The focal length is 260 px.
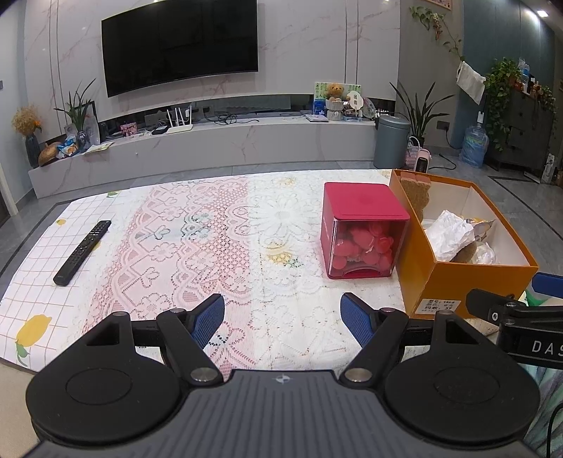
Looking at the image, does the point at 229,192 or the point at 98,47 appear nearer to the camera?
the point at 229,192

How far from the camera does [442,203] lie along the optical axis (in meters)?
0.51

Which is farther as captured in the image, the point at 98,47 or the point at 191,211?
the point at 98,47

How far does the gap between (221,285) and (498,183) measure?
2.52m

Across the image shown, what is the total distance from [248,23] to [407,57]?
4.281 ft

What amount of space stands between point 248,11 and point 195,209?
162.9 centimetres

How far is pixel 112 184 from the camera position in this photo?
174.3cm

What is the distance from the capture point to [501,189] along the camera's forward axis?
1651mm

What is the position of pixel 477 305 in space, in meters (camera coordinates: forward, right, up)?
(0.135, 0.130, -0.046)

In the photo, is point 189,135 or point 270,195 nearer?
point 270,195

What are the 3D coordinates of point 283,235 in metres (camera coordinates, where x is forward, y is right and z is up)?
(0.513, 0.003, 0.002)

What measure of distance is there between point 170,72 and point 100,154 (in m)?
0.82

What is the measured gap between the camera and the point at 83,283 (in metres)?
0.39

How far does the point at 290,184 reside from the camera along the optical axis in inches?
27.23

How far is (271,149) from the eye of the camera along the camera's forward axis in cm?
180.4

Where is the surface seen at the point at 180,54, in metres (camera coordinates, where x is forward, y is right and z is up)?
(1.423, -0.708, 1.271)

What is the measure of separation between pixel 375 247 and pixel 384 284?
6.8 cm

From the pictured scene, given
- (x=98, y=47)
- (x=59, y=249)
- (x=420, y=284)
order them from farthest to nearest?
(x=98, y=47)
(x=59, y=249)
(x=420, y=284)

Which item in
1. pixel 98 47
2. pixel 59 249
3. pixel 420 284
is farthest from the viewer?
pixel 98 47

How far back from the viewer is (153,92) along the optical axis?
1629 mm

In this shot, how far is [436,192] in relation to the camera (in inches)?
19.63

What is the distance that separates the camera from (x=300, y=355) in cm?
30.8

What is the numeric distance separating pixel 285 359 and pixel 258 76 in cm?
193.2
